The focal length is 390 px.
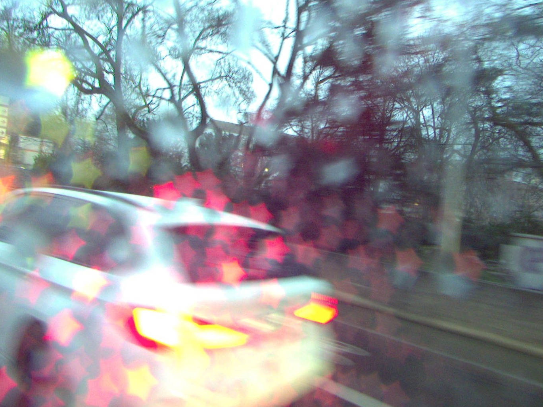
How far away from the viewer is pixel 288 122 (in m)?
9.67

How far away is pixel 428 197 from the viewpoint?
324 inches

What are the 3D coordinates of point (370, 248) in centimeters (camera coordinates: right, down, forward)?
(212, 93, 839)

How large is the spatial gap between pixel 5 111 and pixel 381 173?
865 inches

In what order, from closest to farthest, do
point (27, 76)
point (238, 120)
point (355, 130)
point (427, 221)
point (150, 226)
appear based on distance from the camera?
point (150, 226), point (355, 130), point (427, 221), point (238, 120), point (27, 76)

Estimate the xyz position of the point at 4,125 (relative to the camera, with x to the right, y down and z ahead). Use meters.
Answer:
(-14.62, -4.14, 21.47)

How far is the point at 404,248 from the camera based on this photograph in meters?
8.19

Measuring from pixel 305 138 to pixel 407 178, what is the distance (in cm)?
227

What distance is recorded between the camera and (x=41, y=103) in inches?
874

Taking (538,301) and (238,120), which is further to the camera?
(238,120)

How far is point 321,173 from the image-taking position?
337 inches

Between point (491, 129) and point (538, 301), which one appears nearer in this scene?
point (538, 301)

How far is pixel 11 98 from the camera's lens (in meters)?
21.5

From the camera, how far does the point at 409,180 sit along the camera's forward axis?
803 centimetres

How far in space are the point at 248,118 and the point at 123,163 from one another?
5.12 m

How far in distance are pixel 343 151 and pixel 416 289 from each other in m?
3.26

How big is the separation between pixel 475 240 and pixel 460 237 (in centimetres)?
45

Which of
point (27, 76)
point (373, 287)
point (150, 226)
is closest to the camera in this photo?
point (150, 226)

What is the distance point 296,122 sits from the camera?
947 centimetres

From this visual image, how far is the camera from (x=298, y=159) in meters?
8.88

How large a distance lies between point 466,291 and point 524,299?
0.70m

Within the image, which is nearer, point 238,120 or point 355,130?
point 355,130

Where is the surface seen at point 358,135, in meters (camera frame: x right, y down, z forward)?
(1.87, -1.41, 8.41)
